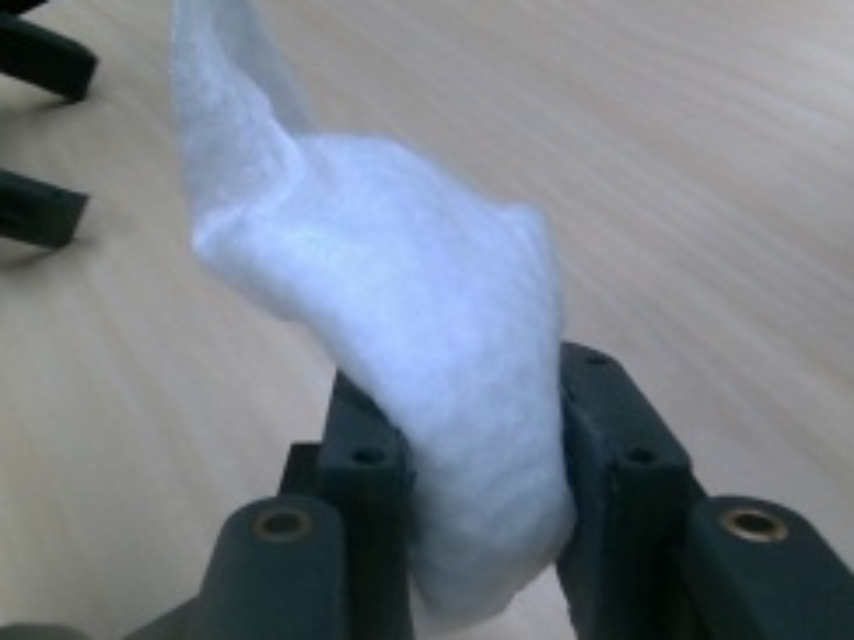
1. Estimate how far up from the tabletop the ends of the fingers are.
0.081 m
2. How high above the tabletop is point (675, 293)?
0.000 m
